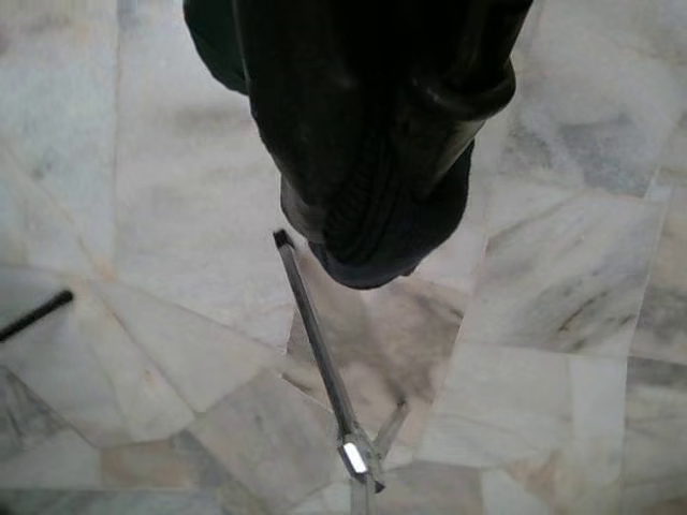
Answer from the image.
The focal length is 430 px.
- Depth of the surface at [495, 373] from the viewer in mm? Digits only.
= 834
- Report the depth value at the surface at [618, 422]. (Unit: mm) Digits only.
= 887
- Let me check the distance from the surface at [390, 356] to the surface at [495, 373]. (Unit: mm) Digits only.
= 213
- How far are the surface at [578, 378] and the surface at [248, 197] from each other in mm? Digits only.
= 719
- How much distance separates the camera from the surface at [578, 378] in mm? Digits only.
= 845
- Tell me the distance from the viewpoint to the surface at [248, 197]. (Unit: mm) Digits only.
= 697
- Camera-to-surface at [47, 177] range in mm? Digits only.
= 679
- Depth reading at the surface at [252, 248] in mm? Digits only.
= 728
